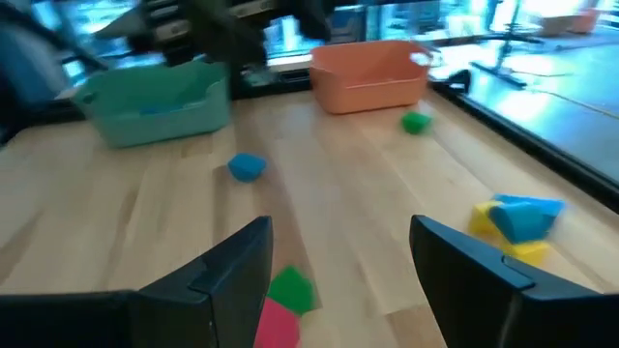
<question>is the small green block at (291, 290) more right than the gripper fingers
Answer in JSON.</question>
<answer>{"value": false}</answer>
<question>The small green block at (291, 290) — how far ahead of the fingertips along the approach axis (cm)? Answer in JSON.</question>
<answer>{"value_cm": 10.0}</answer>
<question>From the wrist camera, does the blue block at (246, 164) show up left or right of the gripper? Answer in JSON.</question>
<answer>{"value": "left"}</answer>
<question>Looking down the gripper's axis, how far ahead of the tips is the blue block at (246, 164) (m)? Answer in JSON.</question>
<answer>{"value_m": 0.265}</answer>
